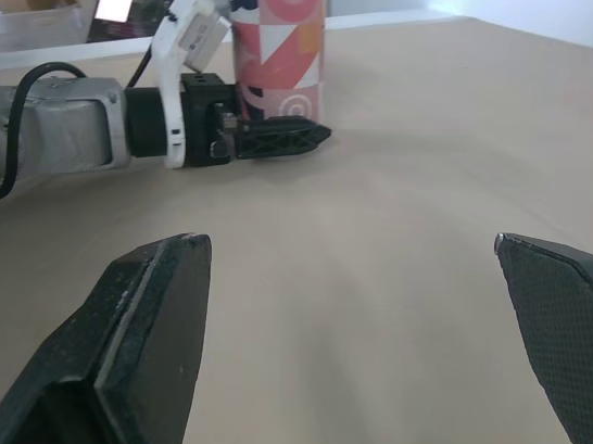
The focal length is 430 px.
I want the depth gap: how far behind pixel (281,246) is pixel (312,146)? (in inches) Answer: About 3.2 inches.
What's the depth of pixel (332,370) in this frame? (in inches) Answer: About 6.7 inches.
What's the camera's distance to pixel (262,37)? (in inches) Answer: About 10.9 inches.
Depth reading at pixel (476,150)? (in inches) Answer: About 12.7 inches.
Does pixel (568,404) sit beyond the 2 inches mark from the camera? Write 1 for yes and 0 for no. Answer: 1
